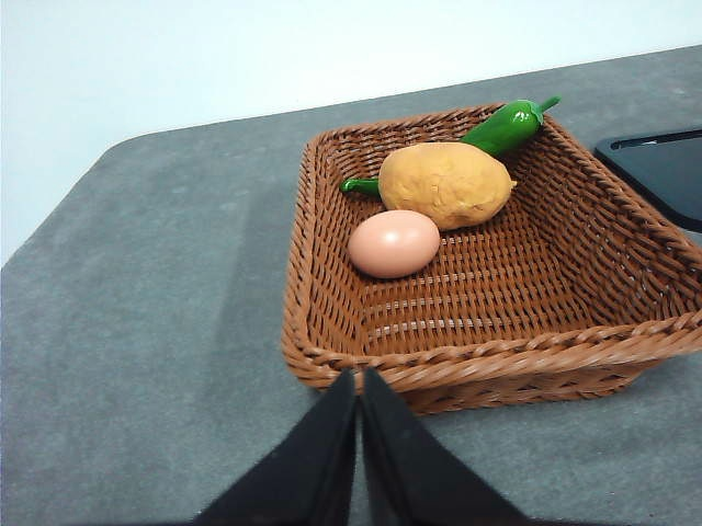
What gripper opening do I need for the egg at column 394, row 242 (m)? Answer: 0.058 m
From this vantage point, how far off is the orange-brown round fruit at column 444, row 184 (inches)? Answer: 13.1 in
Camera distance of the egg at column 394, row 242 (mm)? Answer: 310 mm
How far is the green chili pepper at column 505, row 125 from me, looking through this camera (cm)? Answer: 37.9 cm
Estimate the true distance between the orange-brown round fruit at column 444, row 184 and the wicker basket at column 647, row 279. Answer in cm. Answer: 13.5 cm
